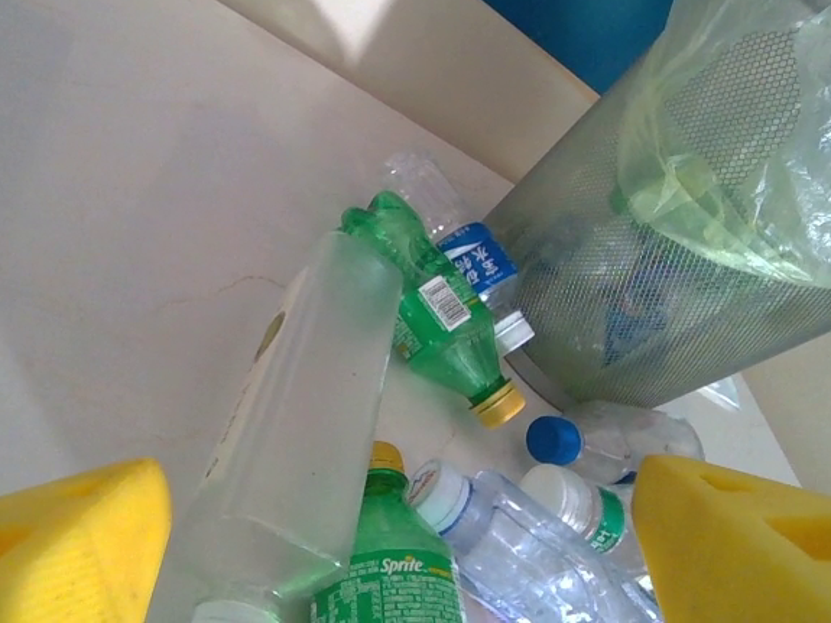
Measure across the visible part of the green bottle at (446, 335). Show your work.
Actual size ~ 15.7 cm
Endpoints: (352, 208), (508, 418)
Size in pixels = sqrt((508 - 352)**2 + (418 - 208)**2) = 262 px
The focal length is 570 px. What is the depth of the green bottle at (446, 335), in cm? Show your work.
Distance = focal length * actual size / size in pixels = 570 * 15.7 / 262 = 34.2 cm
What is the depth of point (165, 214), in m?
0.318
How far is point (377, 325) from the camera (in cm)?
28.7
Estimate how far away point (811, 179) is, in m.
0.278
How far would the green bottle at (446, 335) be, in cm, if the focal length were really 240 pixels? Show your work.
Distance = focal length * actual size / size in pixels = 240 * 15.7 / 262 = 14.4 cm
